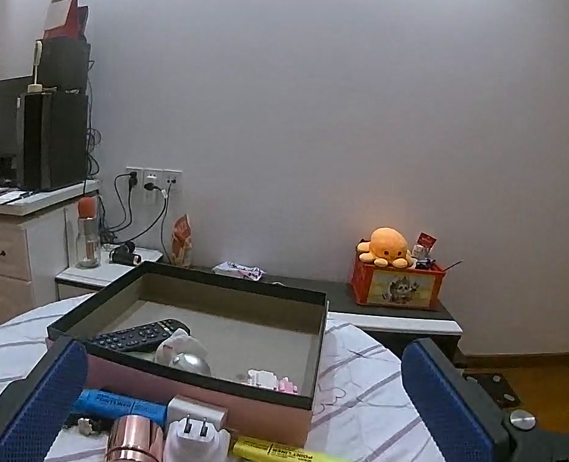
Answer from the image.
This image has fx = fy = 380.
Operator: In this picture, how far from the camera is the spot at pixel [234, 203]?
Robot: 1473 mm from the camera.
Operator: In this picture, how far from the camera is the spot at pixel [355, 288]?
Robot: 1443 mm from the camera.
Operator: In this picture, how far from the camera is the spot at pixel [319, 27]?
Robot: 1305 mm from the camera.
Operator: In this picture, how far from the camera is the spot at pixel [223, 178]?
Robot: 1450 mm from the camera.
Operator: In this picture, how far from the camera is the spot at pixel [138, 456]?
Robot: 222 mm from the camera.
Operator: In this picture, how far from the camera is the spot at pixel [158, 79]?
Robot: 1354 mm from the camera.
